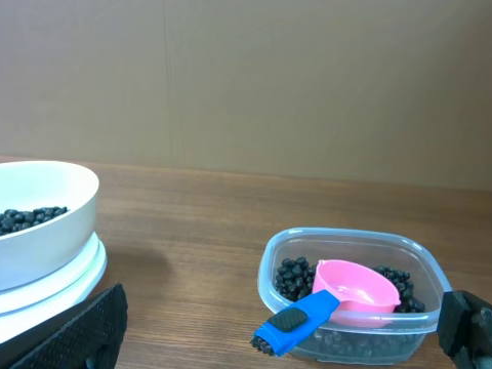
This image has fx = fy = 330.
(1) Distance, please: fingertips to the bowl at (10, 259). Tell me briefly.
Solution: Straight-line range from the fingertips to the bowl at (10, 259): 275mm.
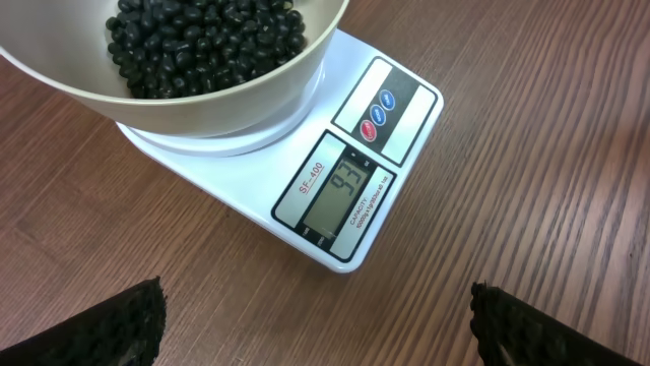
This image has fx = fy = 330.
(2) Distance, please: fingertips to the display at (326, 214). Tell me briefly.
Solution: Straight-line range from the fingertips to the display at (326, 214): 109mm.
